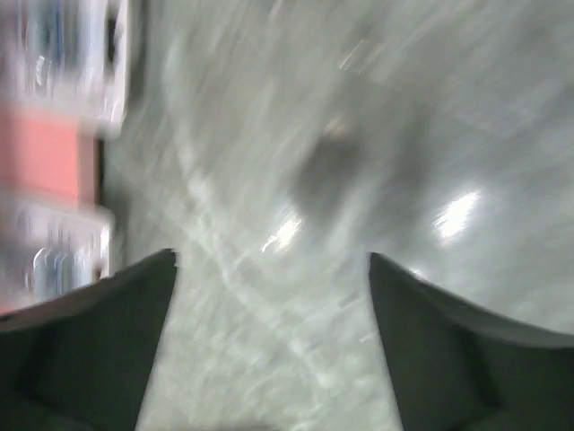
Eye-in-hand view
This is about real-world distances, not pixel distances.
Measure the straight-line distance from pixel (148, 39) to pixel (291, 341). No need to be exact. ~224 millimeters.
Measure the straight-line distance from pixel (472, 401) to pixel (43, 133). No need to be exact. ~269 millimeters.
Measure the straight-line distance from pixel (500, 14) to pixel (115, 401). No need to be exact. ~223 millimeters.
